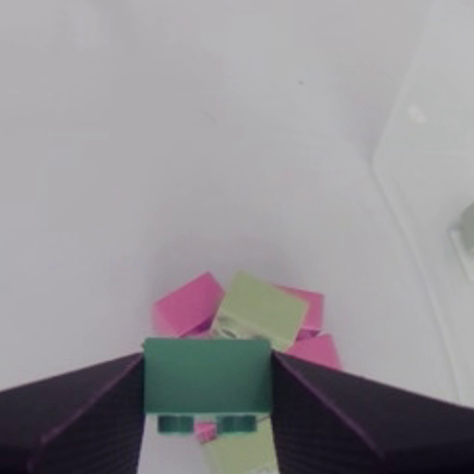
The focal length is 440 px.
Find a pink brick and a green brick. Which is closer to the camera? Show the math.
Pink brick: pixel (183, 311), depth ≈ 19.5 cm
Green brick: pixel (204, 375), depth ≈ 9.9 cm
Compare the depths: 9.9 < 19.5
Closer: green brick
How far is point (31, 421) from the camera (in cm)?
5.0
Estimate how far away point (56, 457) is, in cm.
4.5
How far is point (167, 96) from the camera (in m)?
0.305
